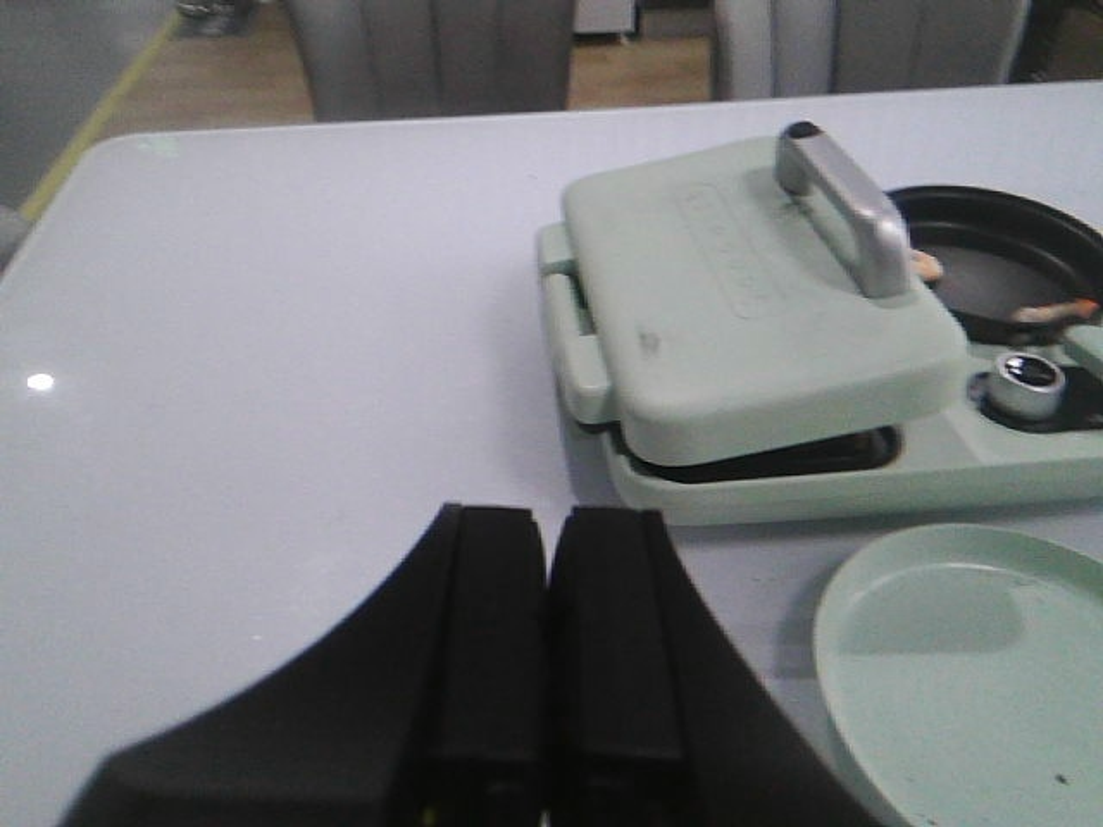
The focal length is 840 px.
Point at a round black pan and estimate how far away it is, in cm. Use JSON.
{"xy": [1009, 250], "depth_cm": 57.8}
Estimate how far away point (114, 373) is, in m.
0.57
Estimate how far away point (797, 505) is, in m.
0.42
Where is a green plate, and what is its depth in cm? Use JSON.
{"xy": [959, 633], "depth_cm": 40.3}
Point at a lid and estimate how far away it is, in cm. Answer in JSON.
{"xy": [764, 317], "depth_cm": 42.1}
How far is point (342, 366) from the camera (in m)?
0.58
